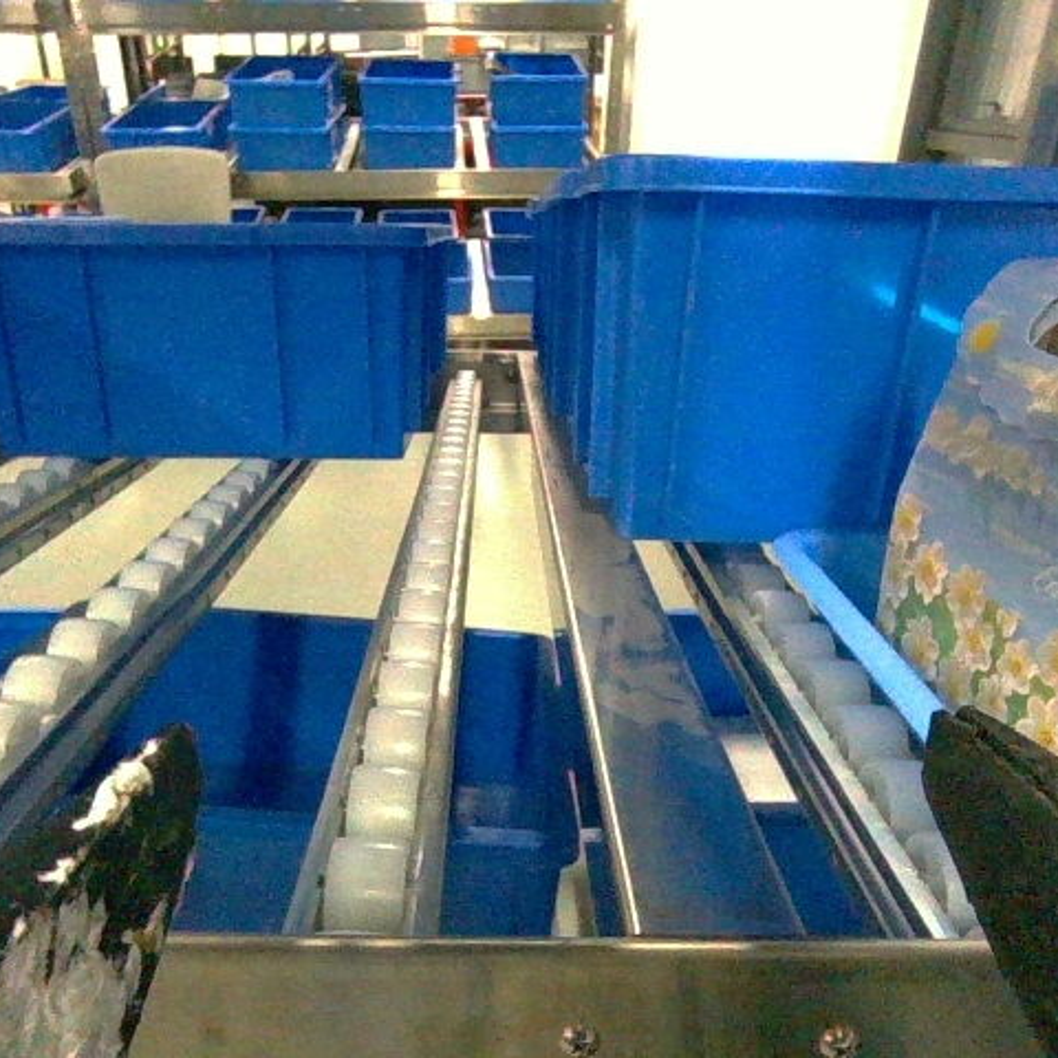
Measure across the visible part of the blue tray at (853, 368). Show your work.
Real size ≈ 16.2 cm
Edges: (848, 527), (860, 163)
Size in pixels = √((860 - 848)² + (527 - 163)²) = 364 px
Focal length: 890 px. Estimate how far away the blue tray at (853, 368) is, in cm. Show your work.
Distance from the camera = focal length × real size / size in pixels = 890 × 16.2 / 364 = 39.6 cm
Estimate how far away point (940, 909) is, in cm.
23.5
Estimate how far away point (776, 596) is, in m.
0.422
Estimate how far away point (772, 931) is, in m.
0.207
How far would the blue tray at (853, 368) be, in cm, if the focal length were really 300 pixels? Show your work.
Distance from the camera = focal length × real size / size in pixels = 300 × 16.2 / 364 = 13.4 cm
